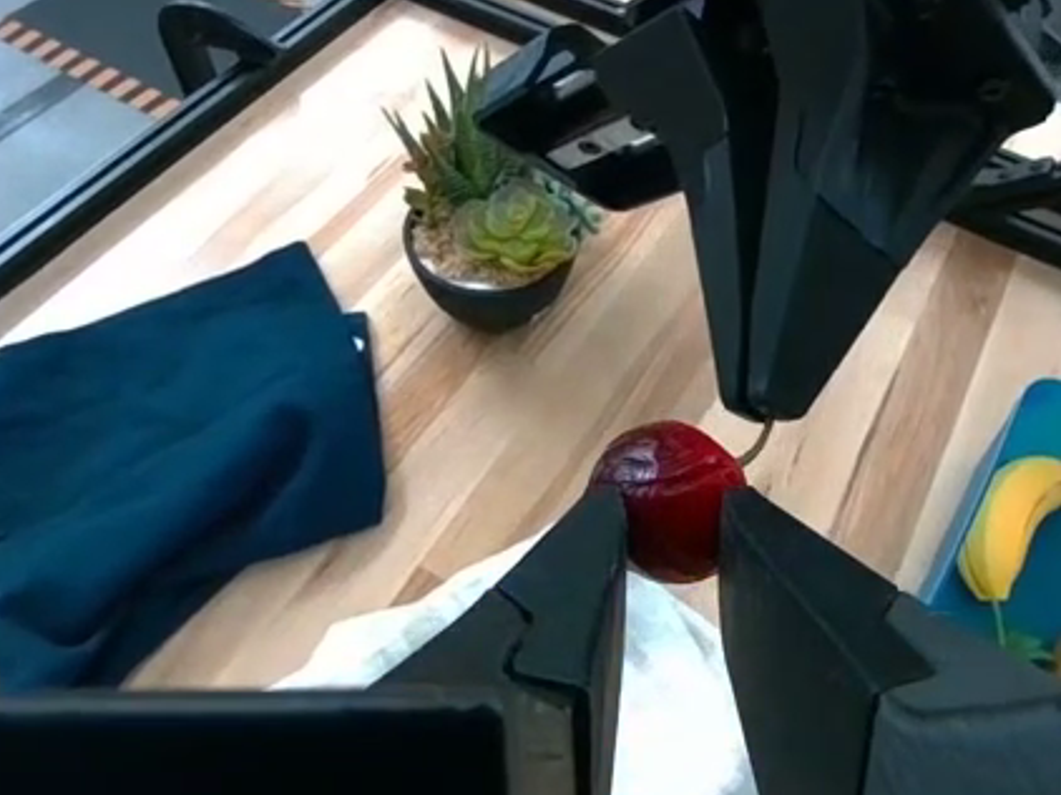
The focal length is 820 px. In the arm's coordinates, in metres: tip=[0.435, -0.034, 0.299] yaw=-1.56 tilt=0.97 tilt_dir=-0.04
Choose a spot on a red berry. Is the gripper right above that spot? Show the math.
Red berry: at (670, 494)
Where the gripper would land: (683, 529)
Error right in the image ≈ -0.002 m
Error up in the image ≈ 0.003 m
Image right, in the arm's axes = (cos(yaw), sin(yaw)) = (cos(-1.56), sin(-1.56)) = (0.011, -1.000)
Image up, in the arm's axes = (-sin(yaw), cos(yaw)) = (1.000, 0.011)
Move = error right × image right + error up × image up = -0.002 × (0.011, -1.000) + 0.003 × (1.000, 0.011) = (0.003, 0.002) m
Goal = tip + move = (0.435, -0.034) + (0.003, 0.002) = (0.438, -0.032) m
Length of the move = √(0.003² + 0.002²) = 0.004 m
Lined up (within 0.02 m)? 0.004 < 0.02, so yes
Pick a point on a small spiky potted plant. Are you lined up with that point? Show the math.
Small spiky potted plant: at (483, 205)
Where the gripper would land: (683, 529)
Error right in the image ≈ -0.066 m
Error up in the image ≈ 0.303 m
Image right, in the arm's axes = (cos(yaw), sin(yaw)) = (cos(-1.56), sin(-1.56)) = (0.011, -1.000)
Image up, in the arm's axes = (-sin(yaw), cos(yaw)) = (1.000, 0.011)
Move = error right × image right + error up × image up = -0.066 × (0.011, -1.000) + 0.303 × (1.000, 0.011) = (0.302, 0.069) m
Goal = tip + move = (0.435, -0.034) + (0.302, 0.069) = (0.737, 0.035) m
Length of the move = √(0.302² + 0.069²) = 0.310 m
Lined up (within 0.02 m)? 0.310 ≥ 0.02, so no
